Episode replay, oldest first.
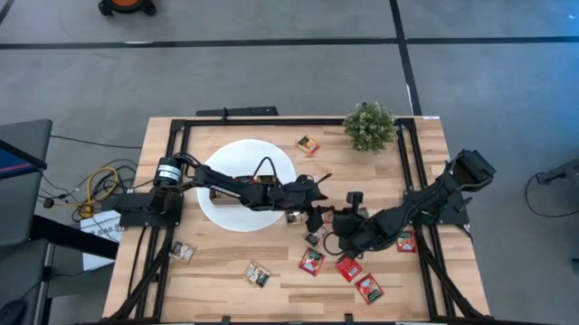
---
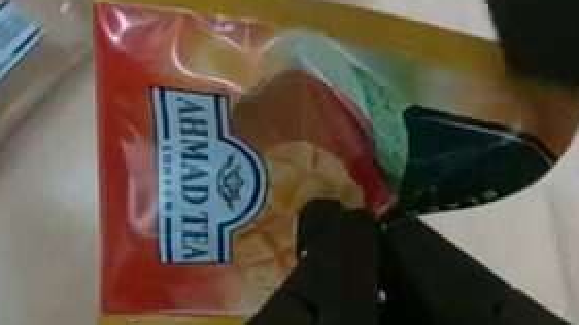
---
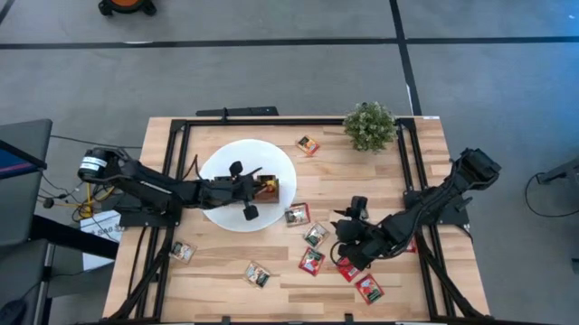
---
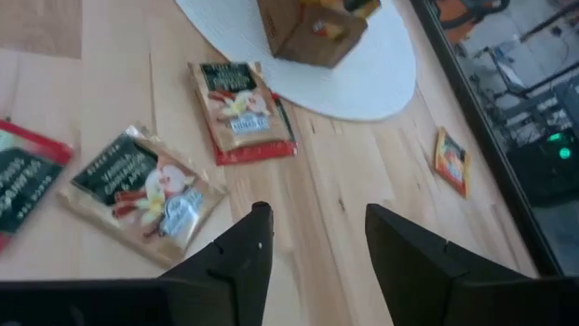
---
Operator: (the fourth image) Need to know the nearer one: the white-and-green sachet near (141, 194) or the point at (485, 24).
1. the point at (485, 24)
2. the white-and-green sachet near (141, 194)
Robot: 2
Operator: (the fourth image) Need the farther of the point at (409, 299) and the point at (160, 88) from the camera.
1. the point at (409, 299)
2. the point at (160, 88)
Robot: 2
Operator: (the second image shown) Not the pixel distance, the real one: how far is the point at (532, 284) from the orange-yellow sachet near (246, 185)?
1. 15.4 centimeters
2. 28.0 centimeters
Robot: 1
